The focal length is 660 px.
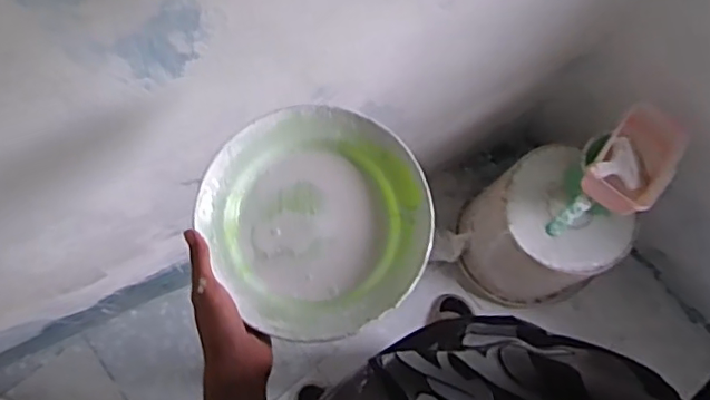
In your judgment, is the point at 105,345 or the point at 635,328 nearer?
the point at 105,345

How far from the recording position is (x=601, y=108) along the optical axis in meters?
1.38

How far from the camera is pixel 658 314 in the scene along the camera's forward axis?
1.74 metres

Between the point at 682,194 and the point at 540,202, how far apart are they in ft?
1.51

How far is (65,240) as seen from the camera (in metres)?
0.95

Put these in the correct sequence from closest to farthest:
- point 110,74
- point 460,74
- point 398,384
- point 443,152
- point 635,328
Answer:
1. point 398,384
2. point 110,74
3. point 460,74
4. point 443,152
5. point 635,328

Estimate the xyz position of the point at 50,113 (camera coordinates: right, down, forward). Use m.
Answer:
(-0.301, -0.086, 0.625)

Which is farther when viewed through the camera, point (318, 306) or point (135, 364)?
point (135, 364)

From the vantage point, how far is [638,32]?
3.914 ft

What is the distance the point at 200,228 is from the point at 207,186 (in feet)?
0.14

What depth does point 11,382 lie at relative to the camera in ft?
4.95

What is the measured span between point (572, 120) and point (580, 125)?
0.082 feet

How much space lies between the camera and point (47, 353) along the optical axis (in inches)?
60.63

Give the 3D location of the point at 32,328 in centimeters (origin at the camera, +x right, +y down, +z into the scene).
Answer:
(-66.0, 26.3, 131.0)

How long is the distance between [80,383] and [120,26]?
1251mm

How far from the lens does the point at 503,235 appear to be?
4.583 ft

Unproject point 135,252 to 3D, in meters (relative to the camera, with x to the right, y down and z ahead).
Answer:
(-0.404, 0.096, 1.184)

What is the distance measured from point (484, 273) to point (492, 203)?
233 millimetres

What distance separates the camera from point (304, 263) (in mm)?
638

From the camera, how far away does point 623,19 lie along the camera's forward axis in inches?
46.96

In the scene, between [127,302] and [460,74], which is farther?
[127,302]

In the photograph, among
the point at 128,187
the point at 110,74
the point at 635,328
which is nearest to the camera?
the point at 110,74

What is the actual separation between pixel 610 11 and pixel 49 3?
1.02 meters
